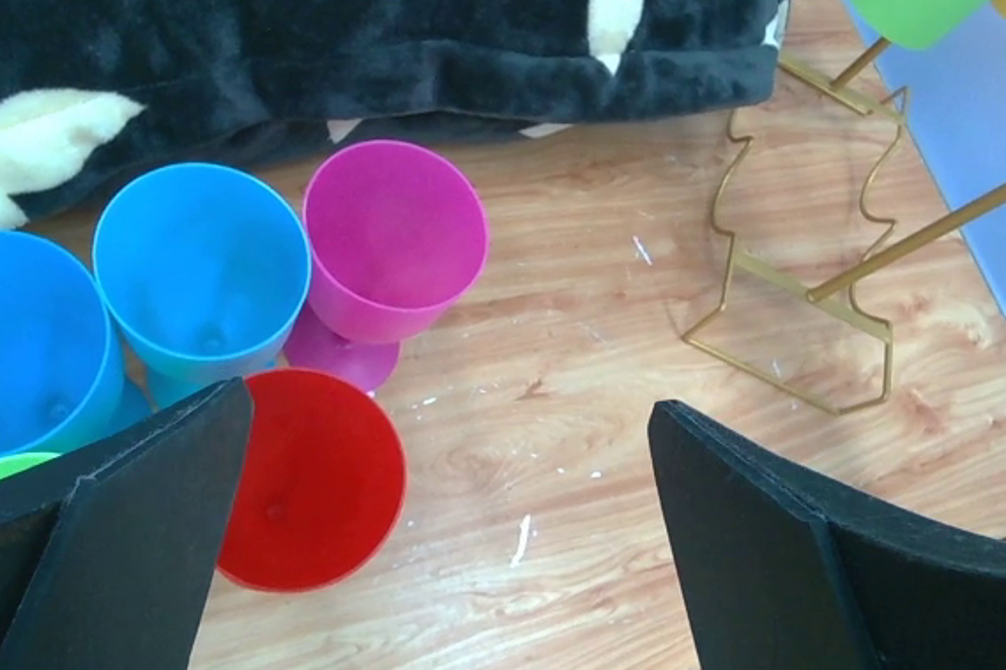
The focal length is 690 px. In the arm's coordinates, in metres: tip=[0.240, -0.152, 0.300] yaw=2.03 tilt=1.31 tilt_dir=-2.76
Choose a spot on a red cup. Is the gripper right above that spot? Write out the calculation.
Red cup: at (343, 497)
Spot straight below the gripper: (337, 516)
Offset right in the image ≈ 0.003 m
Offset up in the image ≈ 0.011 m
Image right, in the arm's axes = (cos(yaw), sin(yaw)) = (cos(2.03), sin(2.03)) = (-0.443, 0.896)
Image up, in the arm's axes = (-sin(yaw), cos(yaw)) = (-0.896, -0.443)
Move = offset right · image right + offset up · image up = 0.003 · (-0.443, 0.896) + 0.011 · (-0.896, -0.443) = (-0.011, -0.002) m
New position = tip + move = (0.240, -0.152) + (-0.011, -0.002) = (0.229, -0.154) m
Distance to move = √((-0.011)² + (-0.002)²) = 0.011 m
Lined up (within 0.02 m)? 0.011 < 0.02, so yes
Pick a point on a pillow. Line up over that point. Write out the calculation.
Pillow: at (73, 38)
Spot straight below the gripper: (337, 516)
Offset right in the image ≈ -0.137 m
Offset up in the image ≈ 0.181 m
Image right, in the arm's axes = (cos(yaw), sin(yaw)) = (cos(2.03), sin(2.03)) = (-0.443, 0.896)
Image up, in the arm's axes = (-sin(yaw), cos(yaw)) = (-0.896, -0.443)
Move = offset right · image right + offset up · image up = -0.137 · (-0.443, 0.896) + 0.181 · (-0.896, -0.443) = (-0.101, -0.203) m
New position = tip + move = (0.240, -0.152) + (-0.101, -0.203) = (0.139, -0.355) m
Distance to move = √((-0.101)² + (-0.203)²) = 0.227 m
Lined up already (within 0.02 m)? 0.227 ≥ 0.02, so no
